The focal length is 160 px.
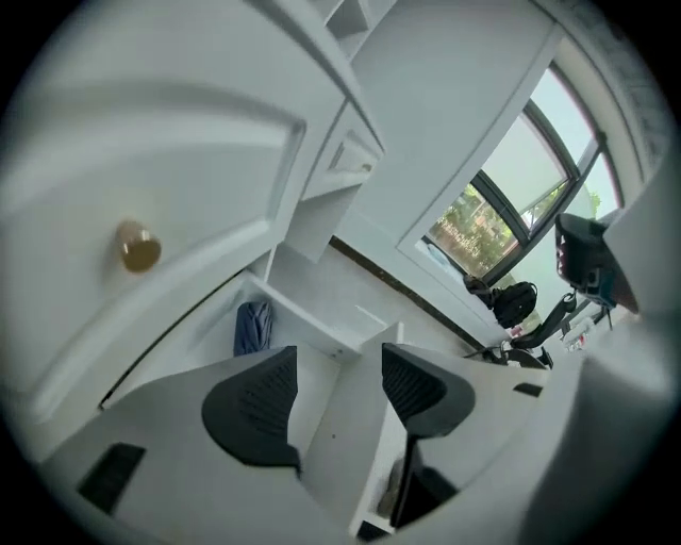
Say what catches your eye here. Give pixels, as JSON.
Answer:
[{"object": "brass knob", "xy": [138, 247]}]

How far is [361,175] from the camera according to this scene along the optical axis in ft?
1.56

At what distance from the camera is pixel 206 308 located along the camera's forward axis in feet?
0.76

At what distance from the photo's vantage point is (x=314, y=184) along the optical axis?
8.82 inches

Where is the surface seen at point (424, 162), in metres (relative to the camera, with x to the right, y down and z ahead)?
(0.502, -0.628, 0.765)

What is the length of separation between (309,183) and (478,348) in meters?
2.14

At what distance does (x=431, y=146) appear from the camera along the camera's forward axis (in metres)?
0.70

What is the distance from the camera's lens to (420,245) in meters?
1.16

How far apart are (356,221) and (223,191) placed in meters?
1.06

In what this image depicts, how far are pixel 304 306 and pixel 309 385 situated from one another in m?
0.55

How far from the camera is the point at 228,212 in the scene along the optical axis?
0.390ft

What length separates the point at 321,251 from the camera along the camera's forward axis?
980 mm

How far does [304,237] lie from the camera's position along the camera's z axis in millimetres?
962

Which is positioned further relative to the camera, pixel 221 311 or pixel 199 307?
pixel 221 311

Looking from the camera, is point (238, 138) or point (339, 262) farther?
point (339, 262)

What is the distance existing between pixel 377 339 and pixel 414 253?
95.7 centimetres

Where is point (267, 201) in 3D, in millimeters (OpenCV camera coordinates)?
(-79, -77, 164)

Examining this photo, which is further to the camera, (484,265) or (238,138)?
(484,265)
